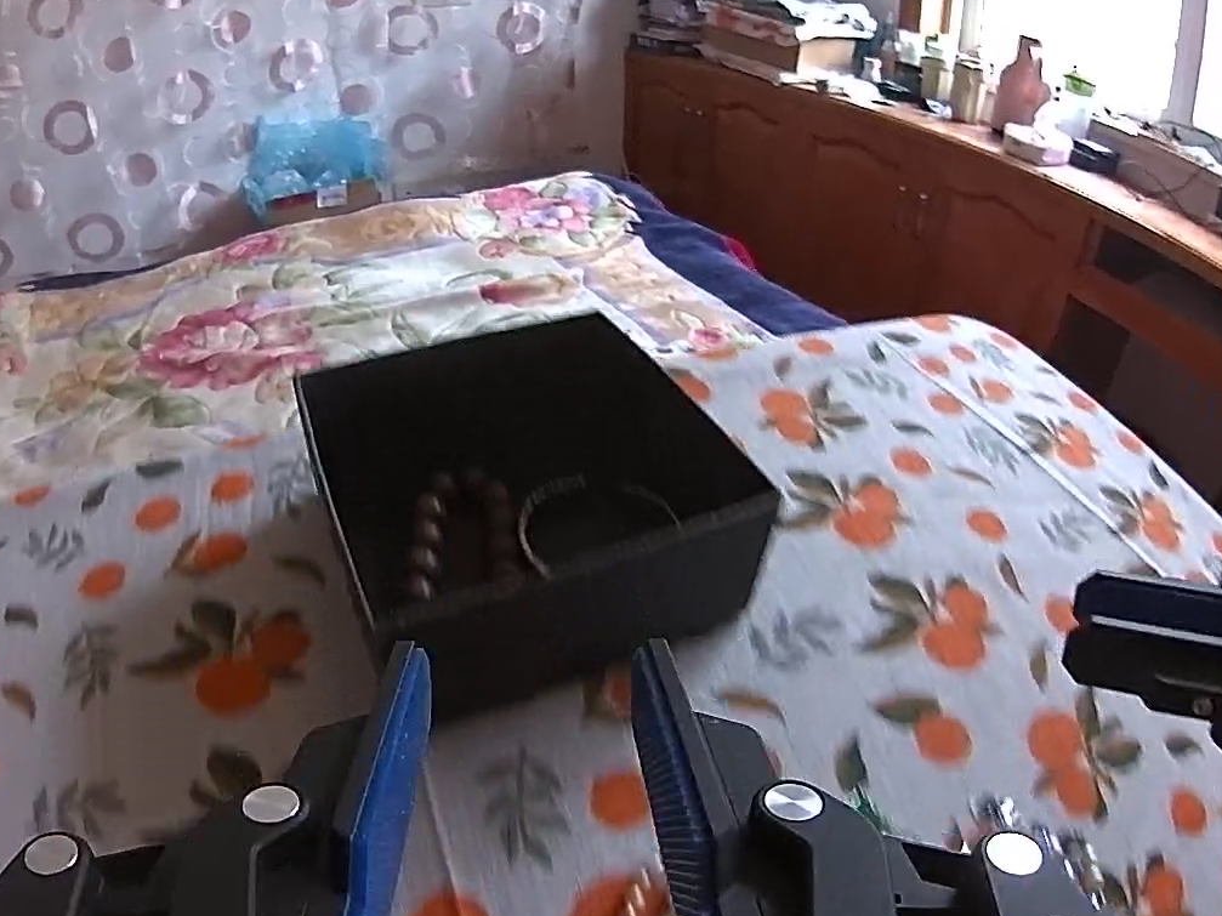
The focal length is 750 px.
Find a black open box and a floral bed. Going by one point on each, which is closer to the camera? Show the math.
Black open box: at (536, 488), depth ≈ 29.8 cm
Floral bed: at (291, 331), depth ≈ 103.3 cm
Comparison: 29.8 < 103.3
Closer to the camera: black open box
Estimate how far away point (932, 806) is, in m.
0.19
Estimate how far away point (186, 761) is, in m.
0.20
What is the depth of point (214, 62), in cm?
160.5
